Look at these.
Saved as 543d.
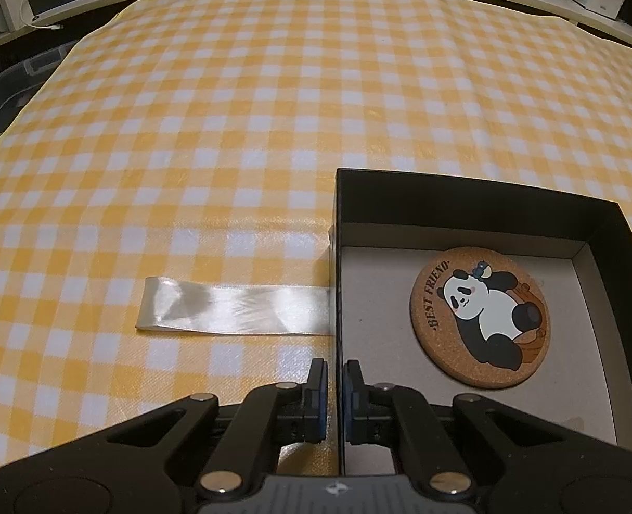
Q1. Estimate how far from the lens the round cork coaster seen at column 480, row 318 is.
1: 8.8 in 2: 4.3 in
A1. 1

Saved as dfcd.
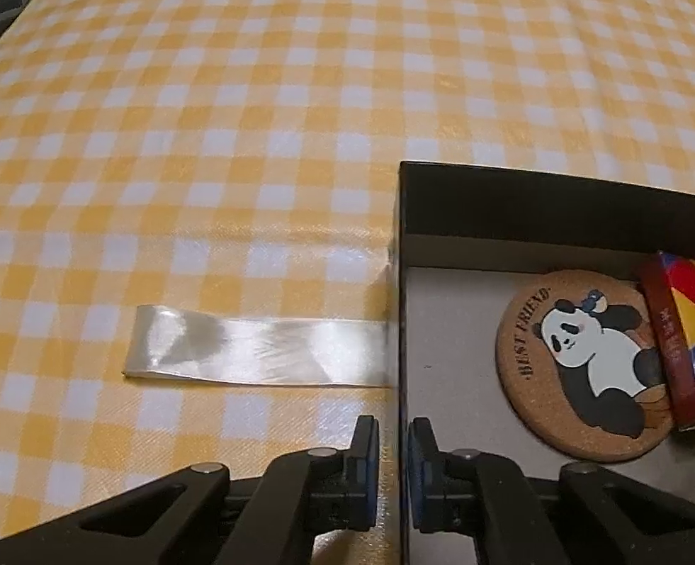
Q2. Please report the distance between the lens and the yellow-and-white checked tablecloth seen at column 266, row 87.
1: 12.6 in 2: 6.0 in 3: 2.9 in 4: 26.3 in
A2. 1

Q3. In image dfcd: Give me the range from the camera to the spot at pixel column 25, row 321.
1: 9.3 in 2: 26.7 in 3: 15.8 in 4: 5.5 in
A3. 1

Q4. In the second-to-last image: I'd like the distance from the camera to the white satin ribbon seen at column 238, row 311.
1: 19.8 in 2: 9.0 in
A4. 2

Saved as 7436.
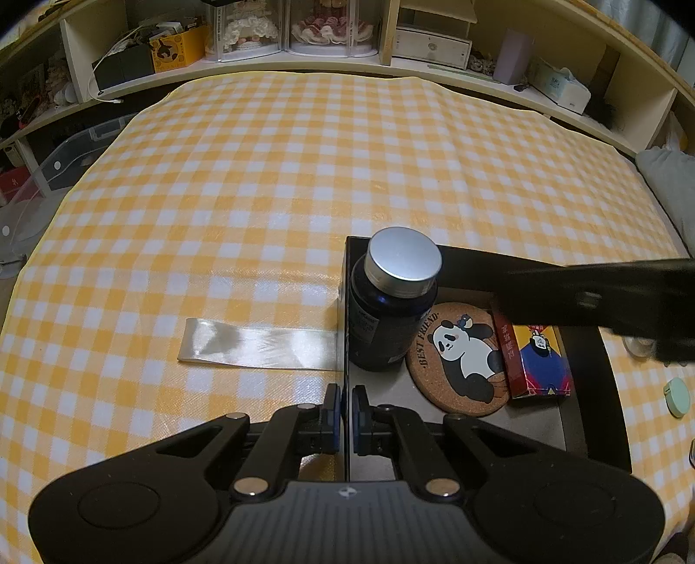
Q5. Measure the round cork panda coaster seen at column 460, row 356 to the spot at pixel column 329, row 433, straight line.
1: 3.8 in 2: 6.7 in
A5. 2

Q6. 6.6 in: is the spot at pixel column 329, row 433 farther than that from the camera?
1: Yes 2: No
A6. 2

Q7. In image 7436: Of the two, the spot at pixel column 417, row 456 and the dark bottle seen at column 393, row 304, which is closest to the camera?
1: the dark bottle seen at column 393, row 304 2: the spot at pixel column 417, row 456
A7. 2

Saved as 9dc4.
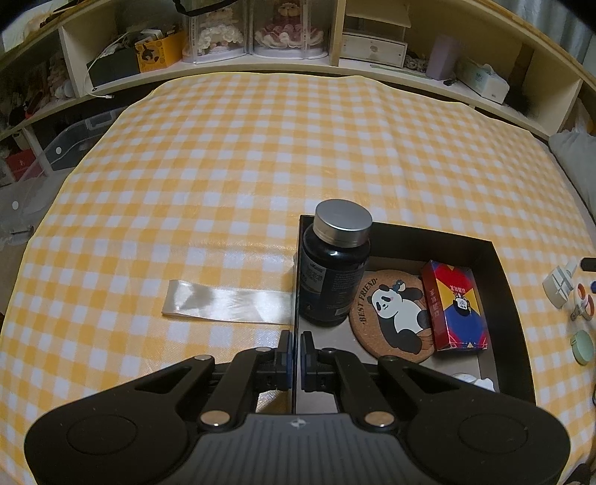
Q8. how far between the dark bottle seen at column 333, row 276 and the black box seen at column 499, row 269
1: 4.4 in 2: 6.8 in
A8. 2

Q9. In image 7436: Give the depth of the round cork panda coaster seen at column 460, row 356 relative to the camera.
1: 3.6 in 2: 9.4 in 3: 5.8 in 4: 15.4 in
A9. 2

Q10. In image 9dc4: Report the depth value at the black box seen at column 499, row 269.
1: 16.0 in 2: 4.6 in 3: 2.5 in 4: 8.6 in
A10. 4

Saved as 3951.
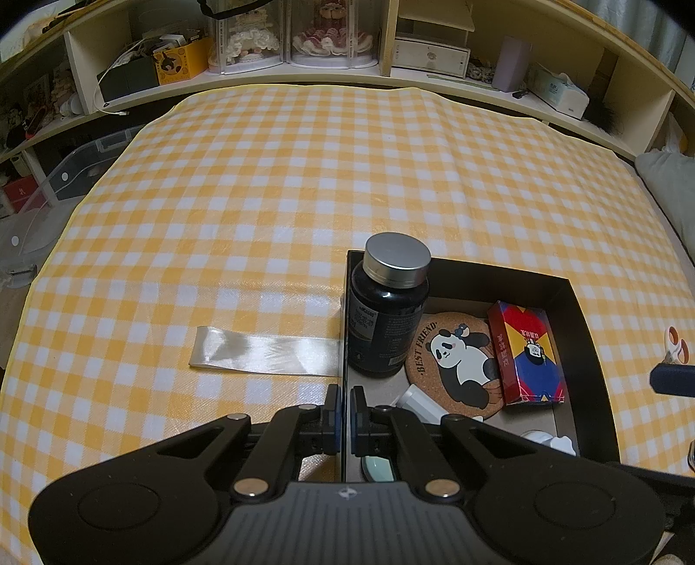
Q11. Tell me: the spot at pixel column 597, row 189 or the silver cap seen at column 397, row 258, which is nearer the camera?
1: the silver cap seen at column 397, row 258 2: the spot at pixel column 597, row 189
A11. 1

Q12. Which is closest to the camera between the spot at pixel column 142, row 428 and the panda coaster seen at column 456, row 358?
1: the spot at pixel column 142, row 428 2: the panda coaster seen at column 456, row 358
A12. 1

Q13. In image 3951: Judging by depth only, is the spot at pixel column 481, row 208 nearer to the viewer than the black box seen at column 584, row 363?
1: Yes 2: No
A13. 2

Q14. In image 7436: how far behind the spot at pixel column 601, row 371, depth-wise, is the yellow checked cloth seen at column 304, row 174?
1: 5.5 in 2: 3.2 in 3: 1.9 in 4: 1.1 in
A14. 1

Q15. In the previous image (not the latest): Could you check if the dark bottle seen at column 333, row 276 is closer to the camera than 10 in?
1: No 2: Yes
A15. 2

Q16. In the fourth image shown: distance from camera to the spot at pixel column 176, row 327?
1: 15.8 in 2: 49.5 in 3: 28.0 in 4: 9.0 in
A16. 4

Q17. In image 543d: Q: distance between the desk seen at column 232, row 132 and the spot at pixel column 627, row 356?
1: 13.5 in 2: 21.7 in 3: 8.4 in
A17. 1

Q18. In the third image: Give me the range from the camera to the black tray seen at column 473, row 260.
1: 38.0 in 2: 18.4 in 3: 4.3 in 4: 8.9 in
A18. 4

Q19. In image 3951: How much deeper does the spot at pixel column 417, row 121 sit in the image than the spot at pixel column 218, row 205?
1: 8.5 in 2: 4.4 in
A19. 2

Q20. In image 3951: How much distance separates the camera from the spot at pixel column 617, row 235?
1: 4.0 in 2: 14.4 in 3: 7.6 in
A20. 2

